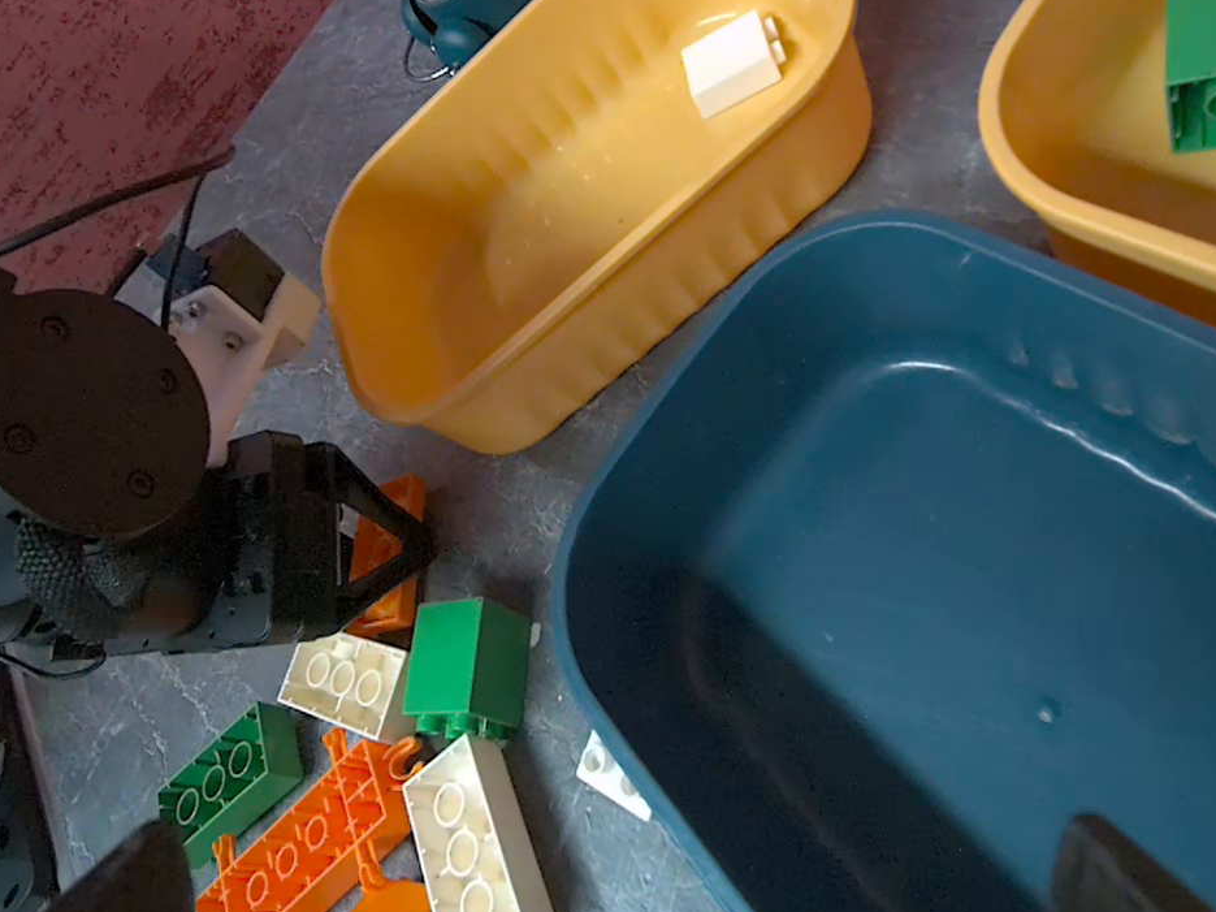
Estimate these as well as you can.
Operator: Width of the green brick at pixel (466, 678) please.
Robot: 44 millimeters.
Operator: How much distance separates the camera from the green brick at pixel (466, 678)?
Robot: 310 millimeters.
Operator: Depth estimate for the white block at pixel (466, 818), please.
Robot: 299 millimeters.
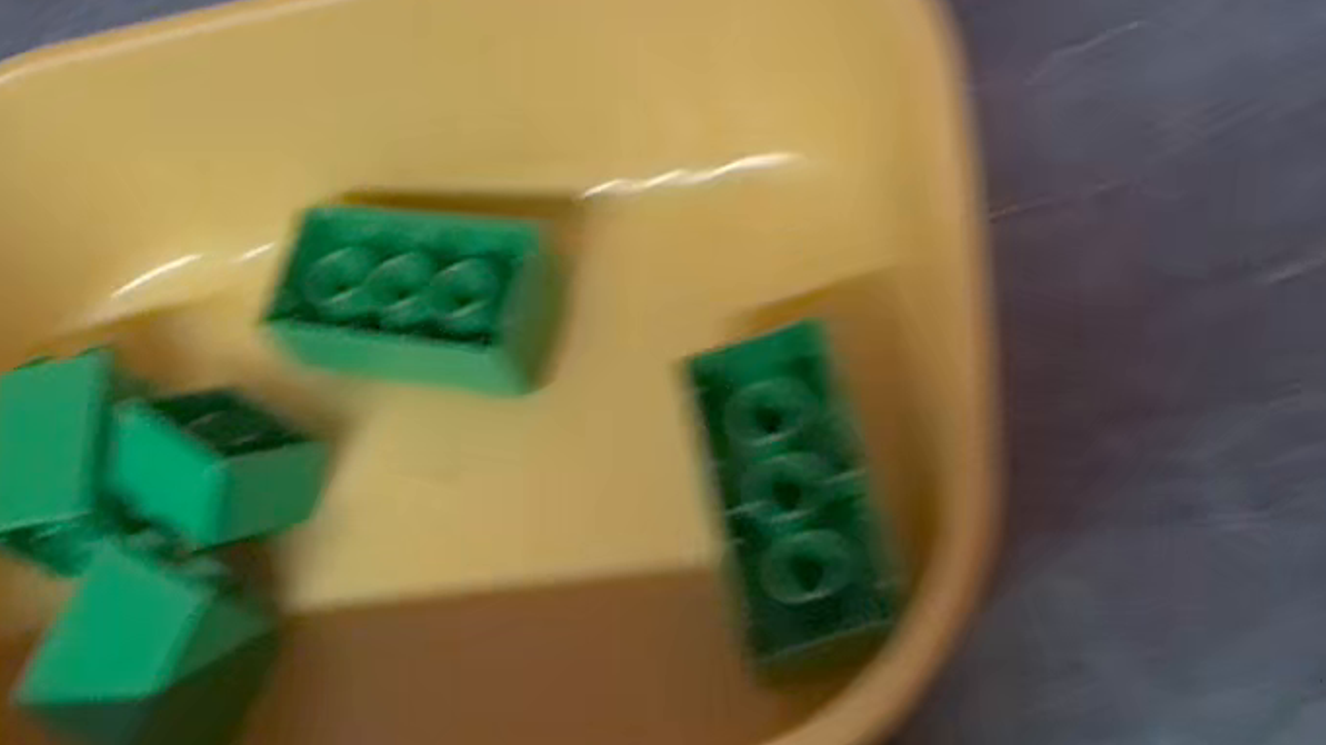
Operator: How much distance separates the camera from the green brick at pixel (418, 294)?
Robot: 297 millimeters.
